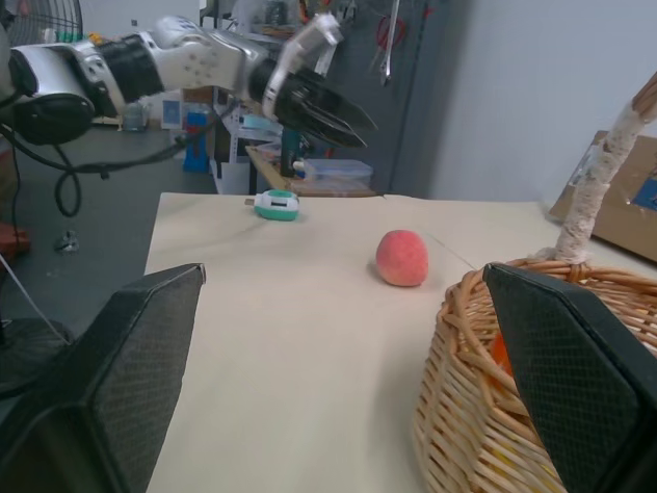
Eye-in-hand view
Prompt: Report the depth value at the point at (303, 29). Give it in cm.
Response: 37.4 cm

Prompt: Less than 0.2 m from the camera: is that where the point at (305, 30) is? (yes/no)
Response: no

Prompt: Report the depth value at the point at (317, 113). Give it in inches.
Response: 15.1 in

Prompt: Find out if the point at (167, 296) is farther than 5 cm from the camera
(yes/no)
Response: yes

